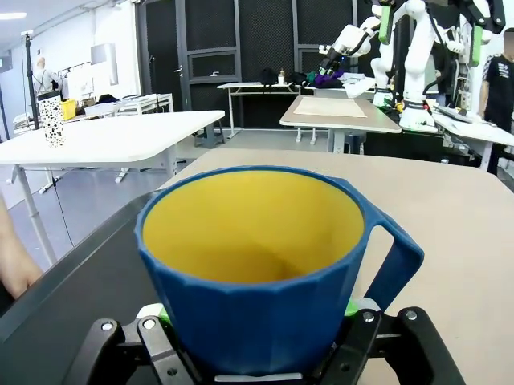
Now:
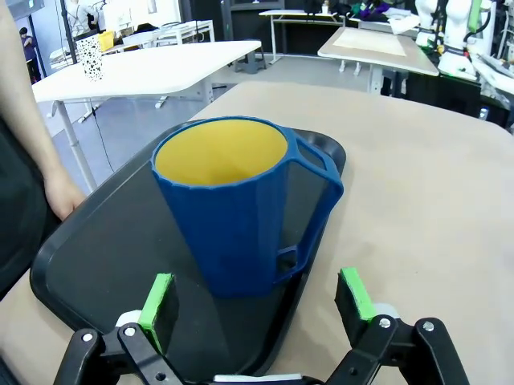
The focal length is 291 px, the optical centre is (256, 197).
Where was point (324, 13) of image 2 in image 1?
[280, 83]
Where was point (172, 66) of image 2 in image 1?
[135, 135]
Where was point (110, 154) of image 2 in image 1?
[70, 228]
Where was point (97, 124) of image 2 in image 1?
[58, 196]
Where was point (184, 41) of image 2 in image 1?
[144, 113]
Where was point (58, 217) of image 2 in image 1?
[10, 295]
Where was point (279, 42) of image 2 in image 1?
[236, 116]
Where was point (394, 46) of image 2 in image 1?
[353, 109]
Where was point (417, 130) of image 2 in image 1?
[404, 184]
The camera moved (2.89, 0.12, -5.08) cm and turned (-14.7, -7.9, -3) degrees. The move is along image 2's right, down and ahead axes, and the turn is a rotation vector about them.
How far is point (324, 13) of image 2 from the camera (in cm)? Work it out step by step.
Match in image 1: (280, 83)
Lens distortion: too large to triangulate
Depth ≈ 340.4 cm
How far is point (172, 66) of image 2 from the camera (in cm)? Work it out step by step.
Match in image 1: (135, 135)
Lens distortion: too large to triangulate
Depth ≈ 86.1 cm
